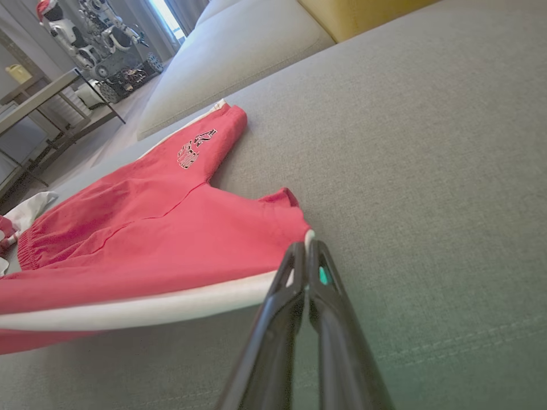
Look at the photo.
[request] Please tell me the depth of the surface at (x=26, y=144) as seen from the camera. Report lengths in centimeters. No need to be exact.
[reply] 246 cm
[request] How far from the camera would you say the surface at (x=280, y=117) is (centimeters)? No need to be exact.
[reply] 34 cm
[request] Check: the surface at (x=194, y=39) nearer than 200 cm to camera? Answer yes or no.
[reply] Yes
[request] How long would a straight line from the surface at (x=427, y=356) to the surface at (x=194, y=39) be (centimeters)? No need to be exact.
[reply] 138 cm
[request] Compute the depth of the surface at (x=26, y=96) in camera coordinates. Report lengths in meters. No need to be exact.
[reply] 2.60 m
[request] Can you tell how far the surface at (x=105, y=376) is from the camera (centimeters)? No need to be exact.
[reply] 23 cm
